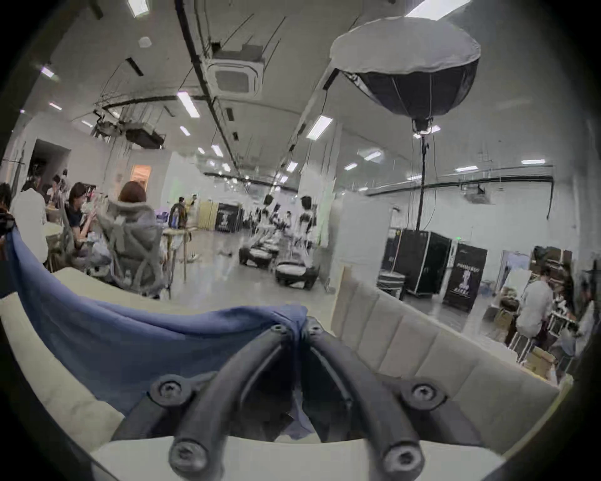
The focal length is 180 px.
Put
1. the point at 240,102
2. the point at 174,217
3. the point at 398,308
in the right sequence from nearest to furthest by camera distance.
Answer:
1. the point at 398,308
2. the point at 174,217
3. the point at 240,102

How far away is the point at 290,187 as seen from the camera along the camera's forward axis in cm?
751.9

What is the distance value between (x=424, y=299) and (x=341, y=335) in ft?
11.819

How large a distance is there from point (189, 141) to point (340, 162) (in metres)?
6.361

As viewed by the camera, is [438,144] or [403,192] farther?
[403,192]

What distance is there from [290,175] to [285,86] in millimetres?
3948

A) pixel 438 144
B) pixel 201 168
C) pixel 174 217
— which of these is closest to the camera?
pixel 174 217

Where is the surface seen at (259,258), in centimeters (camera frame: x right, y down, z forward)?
(-84.6, 37.1, 358.8)

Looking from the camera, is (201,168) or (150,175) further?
(201,168)

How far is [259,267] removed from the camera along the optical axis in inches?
143.37

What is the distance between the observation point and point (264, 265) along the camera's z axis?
3630 mm

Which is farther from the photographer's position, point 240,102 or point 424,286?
point 240,102

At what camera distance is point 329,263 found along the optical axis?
3.143 metres

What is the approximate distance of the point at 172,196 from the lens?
560.0 cm

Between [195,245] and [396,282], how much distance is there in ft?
16.182

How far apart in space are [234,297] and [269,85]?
5.367 metres

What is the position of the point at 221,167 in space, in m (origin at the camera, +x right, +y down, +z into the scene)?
(-3.489, -3.253, 6.956)

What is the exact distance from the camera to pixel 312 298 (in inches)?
101.50

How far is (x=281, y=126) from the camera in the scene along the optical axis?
19.709ft

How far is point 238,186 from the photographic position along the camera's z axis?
23.706 ft

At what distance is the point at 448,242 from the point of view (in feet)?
10.644

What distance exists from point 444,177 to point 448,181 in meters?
0.268

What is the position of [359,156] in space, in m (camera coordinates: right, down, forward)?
(2.426, -3.434, 6.522)
